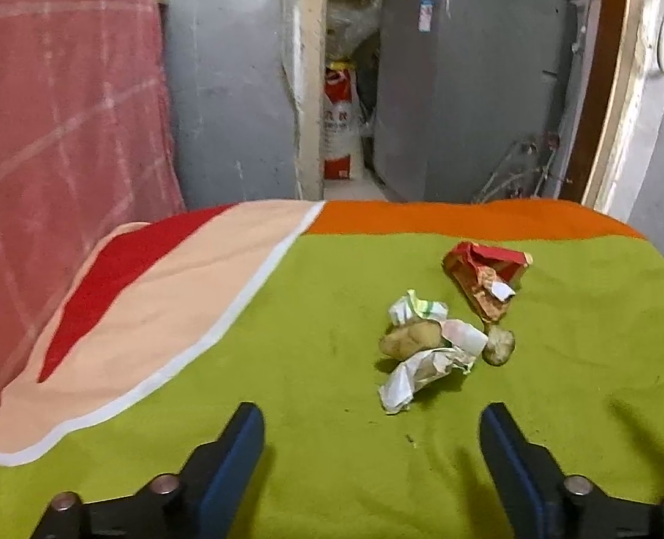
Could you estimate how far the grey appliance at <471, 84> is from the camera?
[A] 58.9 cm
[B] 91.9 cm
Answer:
B
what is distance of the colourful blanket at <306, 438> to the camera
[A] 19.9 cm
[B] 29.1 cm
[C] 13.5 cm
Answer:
C
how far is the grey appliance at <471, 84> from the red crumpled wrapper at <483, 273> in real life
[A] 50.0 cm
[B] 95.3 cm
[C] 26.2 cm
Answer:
B
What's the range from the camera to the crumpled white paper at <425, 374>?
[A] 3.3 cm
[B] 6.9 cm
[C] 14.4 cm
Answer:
C
